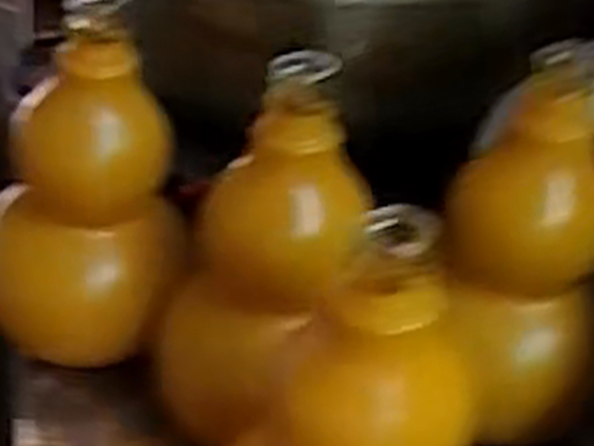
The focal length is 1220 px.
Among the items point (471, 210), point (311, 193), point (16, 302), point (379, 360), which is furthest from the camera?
point (16, 302)

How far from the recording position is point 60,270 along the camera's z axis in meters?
0.550

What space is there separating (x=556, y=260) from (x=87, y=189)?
203 mm

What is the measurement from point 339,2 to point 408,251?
0.658ft

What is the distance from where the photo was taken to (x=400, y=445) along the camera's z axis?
39.7 centimetres

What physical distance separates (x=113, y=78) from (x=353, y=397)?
0.612 ft

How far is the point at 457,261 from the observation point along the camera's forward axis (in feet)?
1.730

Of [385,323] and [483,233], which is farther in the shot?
[483,233]

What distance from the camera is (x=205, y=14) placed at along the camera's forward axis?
58.0 cm

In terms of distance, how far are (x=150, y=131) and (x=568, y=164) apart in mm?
169

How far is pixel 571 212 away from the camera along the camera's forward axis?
0.509 meters

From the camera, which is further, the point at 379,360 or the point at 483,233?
the point at 483,233

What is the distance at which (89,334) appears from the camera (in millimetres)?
570

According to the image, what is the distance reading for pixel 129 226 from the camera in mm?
535

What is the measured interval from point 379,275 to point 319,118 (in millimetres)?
109

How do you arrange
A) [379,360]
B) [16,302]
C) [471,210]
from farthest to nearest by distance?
[16,302], [471,210], [379,360]

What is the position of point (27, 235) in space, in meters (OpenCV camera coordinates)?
(-0.121, 0.005, 0.543)

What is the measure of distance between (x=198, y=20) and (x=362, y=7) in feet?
0.273

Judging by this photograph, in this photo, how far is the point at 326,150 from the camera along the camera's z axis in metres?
0.477

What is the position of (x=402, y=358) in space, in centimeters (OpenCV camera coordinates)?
(3.3, 4.2, 38.3)

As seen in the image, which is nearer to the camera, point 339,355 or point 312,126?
point 339,355

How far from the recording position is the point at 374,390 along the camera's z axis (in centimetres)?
38.5

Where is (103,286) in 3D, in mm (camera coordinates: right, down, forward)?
(-88, 29, 551)
